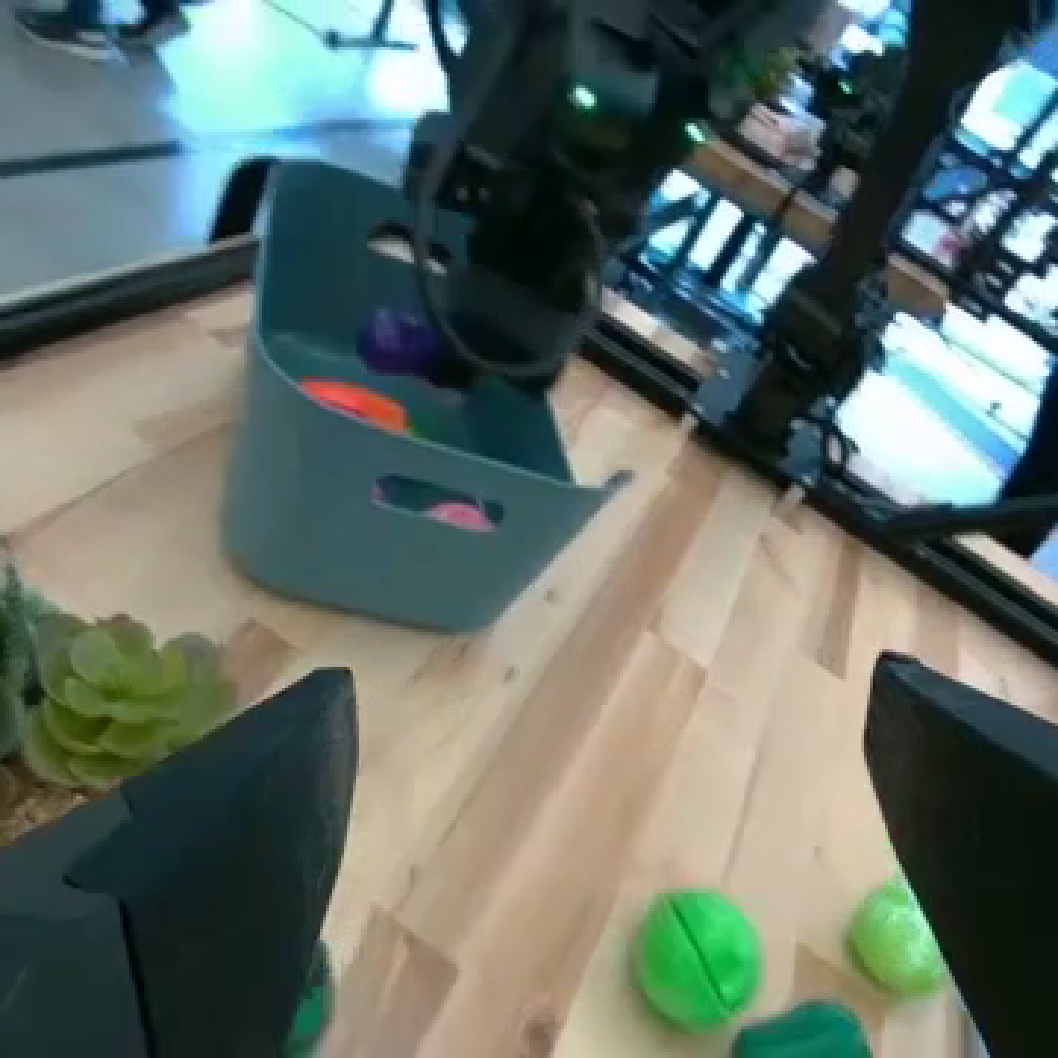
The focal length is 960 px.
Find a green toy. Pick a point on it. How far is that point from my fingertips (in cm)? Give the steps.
Where the fingertips would meet: pixel (605, 706), depth ≈ 11.0 cm
Green toy: pixel (700, 944), depth ≈ 36.2 cm
Ahead = object depth − fingertip depth = 36.2 − 11.0 = 25.2 cm
Right of the fingertips ≈ 6.0 cm
Down from the fingertips ≈ 13.5 cm
Total distance = √(ahead² + right² + down²) = √(25.2² + 6.0² + 13.5²) = 29.2 cm
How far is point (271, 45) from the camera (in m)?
4.021
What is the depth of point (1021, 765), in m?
0.077
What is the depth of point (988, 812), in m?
0.081
